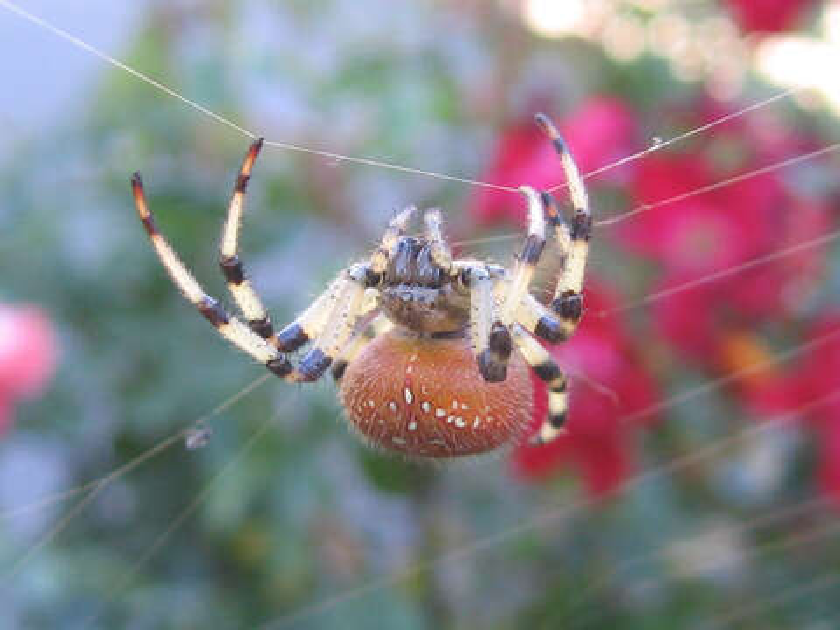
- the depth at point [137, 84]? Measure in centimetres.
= 18.0
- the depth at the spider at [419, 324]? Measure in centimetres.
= 12.2
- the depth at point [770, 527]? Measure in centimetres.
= 16.5
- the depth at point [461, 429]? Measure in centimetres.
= 11.6
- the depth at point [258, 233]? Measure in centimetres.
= 16.4
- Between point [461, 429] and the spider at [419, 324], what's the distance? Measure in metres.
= 0.010
